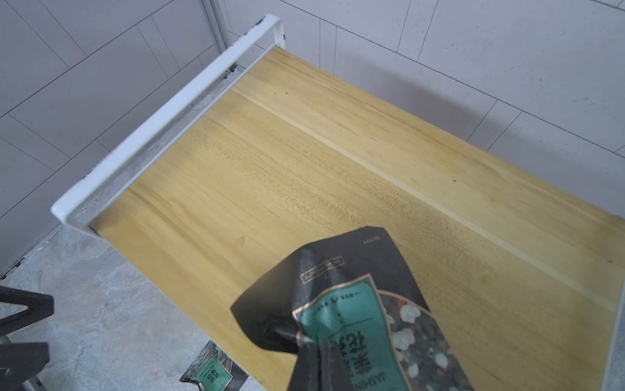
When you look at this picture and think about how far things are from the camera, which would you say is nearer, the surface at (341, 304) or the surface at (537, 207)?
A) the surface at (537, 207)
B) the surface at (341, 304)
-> B) the surface at (341, 304)
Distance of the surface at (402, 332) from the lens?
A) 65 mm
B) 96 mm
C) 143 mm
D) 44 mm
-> B) 96 mm
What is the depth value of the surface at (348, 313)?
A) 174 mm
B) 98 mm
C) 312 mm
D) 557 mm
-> B) 98 mm
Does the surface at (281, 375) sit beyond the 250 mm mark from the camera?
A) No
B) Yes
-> A) No
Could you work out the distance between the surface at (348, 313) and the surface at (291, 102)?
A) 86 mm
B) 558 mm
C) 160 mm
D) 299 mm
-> C) 160 mm
